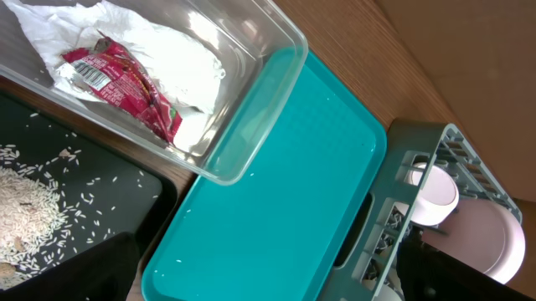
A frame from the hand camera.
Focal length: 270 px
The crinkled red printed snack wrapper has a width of 2 inches.
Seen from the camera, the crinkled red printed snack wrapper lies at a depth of 10 inches.
